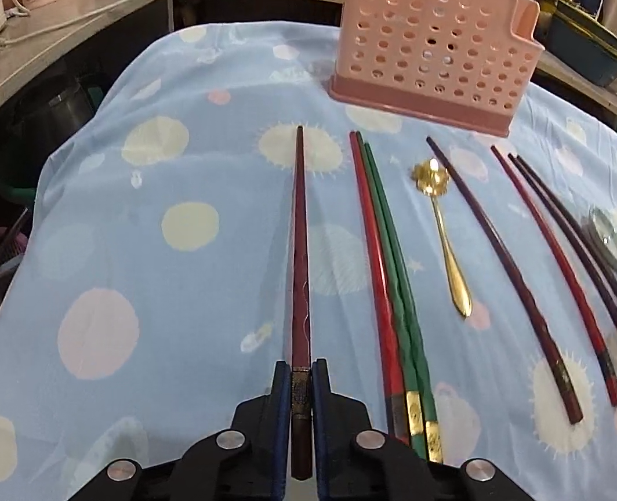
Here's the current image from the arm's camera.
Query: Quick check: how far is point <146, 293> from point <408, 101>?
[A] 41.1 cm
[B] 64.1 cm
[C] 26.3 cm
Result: C
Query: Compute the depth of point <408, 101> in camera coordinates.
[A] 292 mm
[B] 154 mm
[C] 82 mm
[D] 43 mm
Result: A
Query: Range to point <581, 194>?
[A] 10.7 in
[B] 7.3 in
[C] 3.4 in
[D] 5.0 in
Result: A
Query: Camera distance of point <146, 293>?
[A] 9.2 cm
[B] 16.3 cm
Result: B
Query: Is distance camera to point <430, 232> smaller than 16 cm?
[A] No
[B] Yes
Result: A
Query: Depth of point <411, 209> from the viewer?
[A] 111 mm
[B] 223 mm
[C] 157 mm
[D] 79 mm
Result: B
